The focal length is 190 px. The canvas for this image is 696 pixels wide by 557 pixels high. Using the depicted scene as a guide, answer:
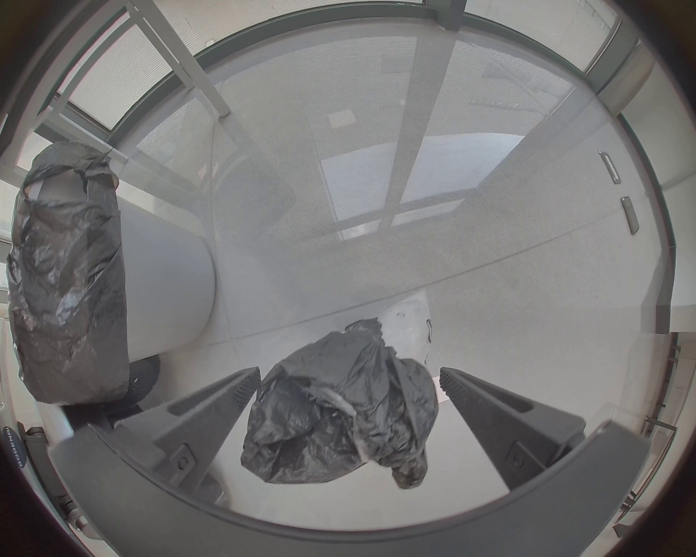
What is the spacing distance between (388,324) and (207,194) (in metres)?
0.34

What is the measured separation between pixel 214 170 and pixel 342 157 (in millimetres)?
231

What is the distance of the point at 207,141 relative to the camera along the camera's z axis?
0.27m

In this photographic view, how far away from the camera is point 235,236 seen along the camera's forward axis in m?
0.24

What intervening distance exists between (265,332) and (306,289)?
0.261 ft

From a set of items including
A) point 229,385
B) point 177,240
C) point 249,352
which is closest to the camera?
point 229,385

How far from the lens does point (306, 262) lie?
0.758 ft

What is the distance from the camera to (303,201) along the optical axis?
238mm

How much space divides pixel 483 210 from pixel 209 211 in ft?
1.35

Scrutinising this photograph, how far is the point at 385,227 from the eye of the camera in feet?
0.74

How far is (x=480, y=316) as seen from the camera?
20.3cm

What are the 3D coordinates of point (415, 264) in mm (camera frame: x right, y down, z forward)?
(82, -18, 218)

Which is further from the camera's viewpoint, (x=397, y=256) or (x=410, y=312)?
(x=397, y=256)

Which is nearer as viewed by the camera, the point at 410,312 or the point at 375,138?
the point at 410,312

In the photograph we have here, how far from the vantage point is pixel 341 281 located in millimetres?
225

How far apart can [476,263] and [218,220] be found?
14.68 inches

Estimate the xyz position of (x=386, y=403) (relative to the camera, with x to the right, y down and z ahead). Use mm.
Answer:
(17, 54, 72)

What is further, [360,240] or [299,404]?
[360,240]

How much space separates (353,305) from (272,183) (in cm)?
20.8

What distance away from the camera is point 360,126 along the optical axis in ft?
0.76

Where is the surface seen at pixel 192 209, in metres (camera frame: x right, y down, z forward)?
(-0.268, -0.121, 0.255)

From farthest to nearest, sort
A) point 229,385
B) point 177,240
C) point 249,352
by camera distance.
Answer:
point 249,352
point 177,240
point 229,385

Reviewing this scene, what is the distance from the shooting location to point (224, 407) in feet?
0.20
